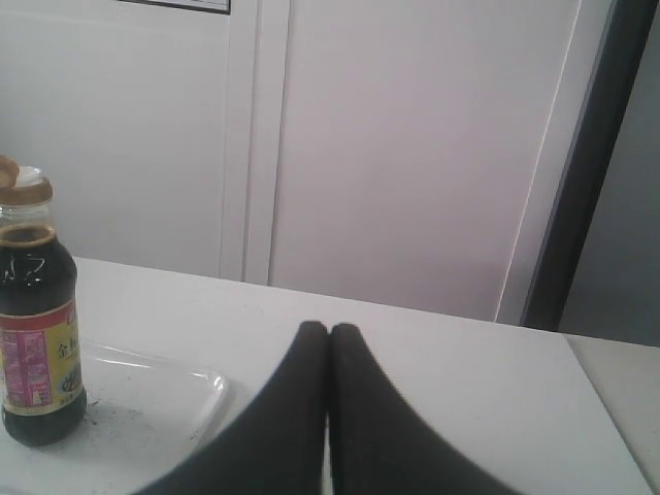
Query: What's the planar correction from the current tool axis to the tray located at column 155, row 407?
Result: 16.3 cm to the left, 26.5 cm down
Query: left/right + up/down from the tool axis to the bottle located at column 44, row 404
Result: 23.0 cm to the left, 21.2 cm down
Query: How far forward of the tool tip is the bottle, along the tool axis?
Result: ~24.5 cm
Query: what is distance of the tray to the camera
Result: ~49.5 cm
